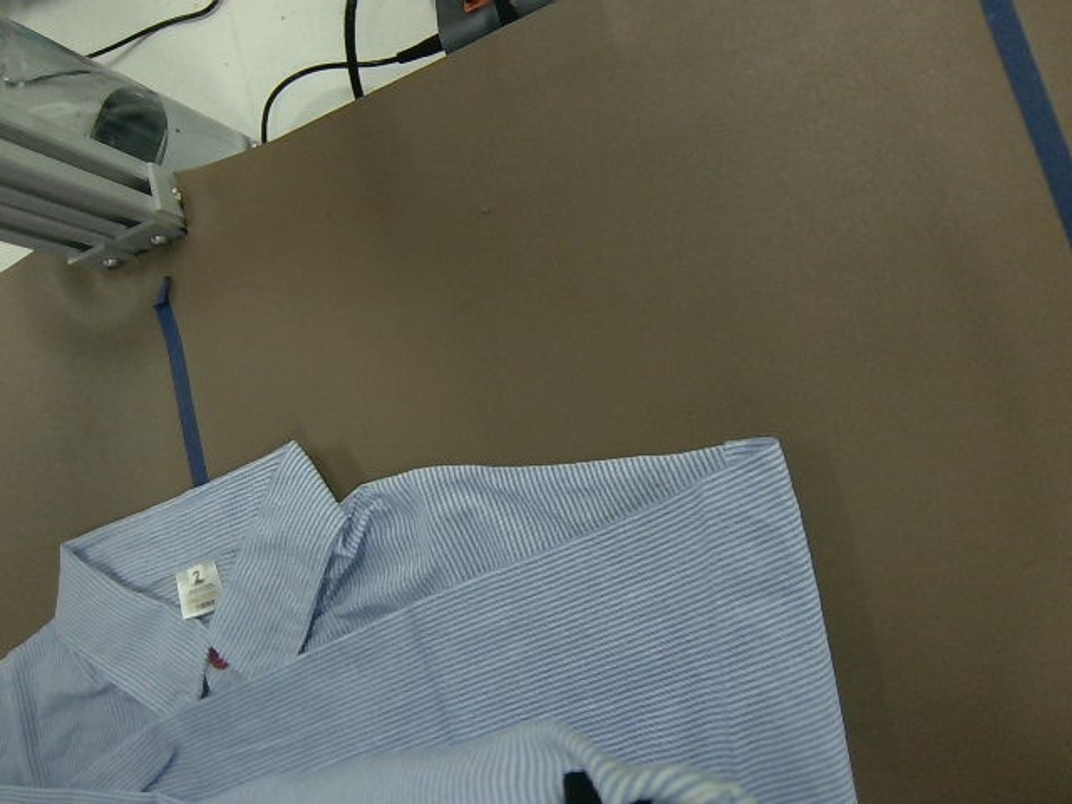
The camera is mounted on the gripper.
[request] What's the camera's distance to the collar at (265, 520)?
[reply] 36.7 centimetres
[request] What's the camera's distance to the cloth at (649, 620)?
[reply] 31.2 centimetres
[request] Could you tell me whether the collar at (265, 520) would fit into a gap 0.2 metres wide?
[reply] Yes
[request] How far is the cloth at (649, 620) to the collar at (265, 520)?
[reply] 18.5 centimetres
